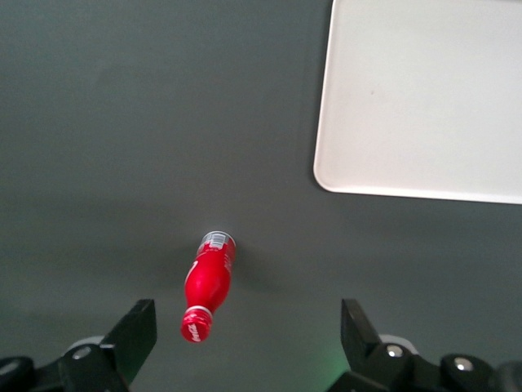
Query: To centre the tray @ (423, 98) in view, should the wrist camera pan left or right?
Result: right
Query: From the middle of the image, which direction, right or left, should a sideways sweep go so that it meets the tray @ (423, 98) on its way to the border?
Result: right
